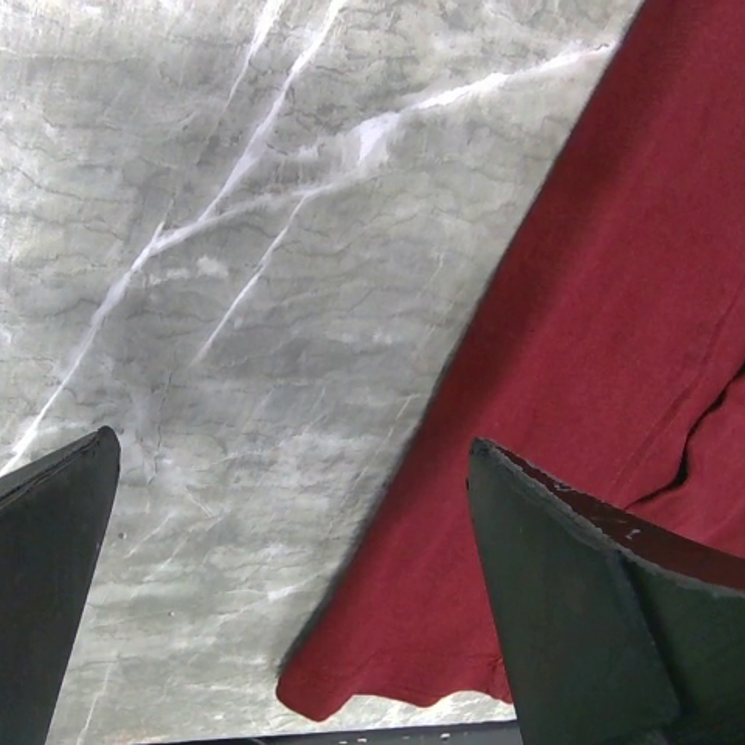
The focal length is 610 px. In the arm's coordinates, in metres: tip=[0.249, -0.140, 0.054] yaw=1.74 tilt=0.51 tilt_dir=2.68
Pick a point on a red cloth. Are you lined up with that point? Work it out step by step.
Red cloth: pixel (635, 345)
Going straight down, the gripper lands at: (249, 369)
Gap right in the picture ≈ 0.141 m
Gap up in the picture ≈ -0.005 m, ignoring height (the point only appears above the landing spot because of the viewpoint)
Picture right, in the arm's axes = (cos(yaw), sin(yaw)) = (cos(1.74), sin(1.74)) = (-0.168, 0.986)
Picture up, in the arm's axes = (-sin(yaw), cos(yaw)) = (-0.986, -0.168)
Move = gap right × picture right + gap up × picture up = 0.141 × (-0.168, 0.986) + (-0.005) × (-0.986, -0.168) = (-0.019, 0.140) m
New position = tip + move = (0.249, -0.140) + (-0.019, 0.140) = (0.230, 0.000) m
Length of the move = √((-0.019)² + 0.140²) = 0.141 m
Lined up (within 0.02 m)? 0.141 ≥ 0.02, so no
